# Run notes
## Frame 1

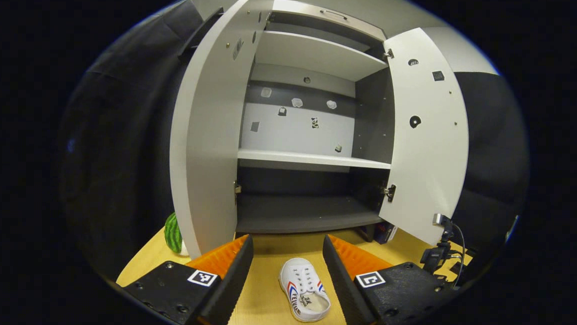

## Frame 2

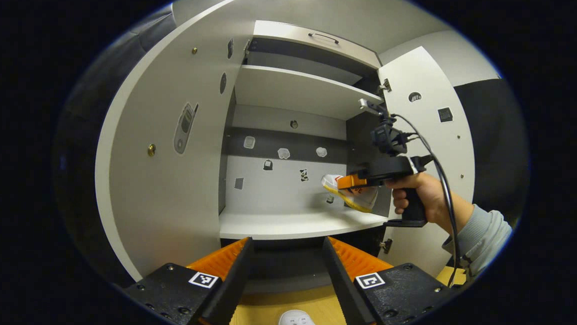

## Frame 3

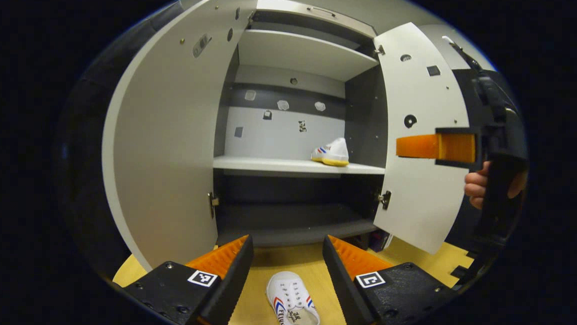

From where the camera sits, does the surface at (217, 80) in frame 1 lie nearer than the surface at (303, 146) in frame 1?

Yes

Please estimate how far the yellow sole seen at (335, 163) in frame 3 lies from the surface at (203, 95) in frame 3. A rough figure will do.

Approximately 31 cm

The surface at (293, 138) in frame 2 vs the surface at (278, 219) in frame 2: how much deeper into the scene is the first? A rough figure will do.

Approximately 16 cm

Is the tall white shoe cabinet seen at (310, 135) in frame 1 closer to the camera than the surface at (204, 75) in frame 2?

No

